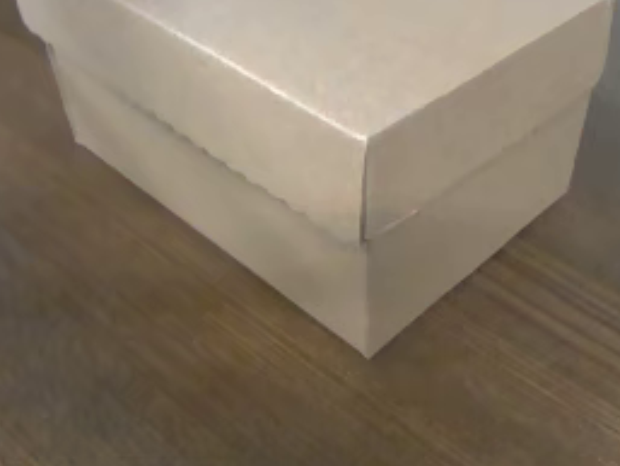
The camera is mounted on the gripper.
The distance from the camera to the point at column 177, row 452 is 26.6 cm.
Given the point at column 613, row 254 and the point at column 372, row 295, the farther one from the lens is the point at column 613, row 254.
The point at column 13, row 397 sits 28.7 cm from the camera.
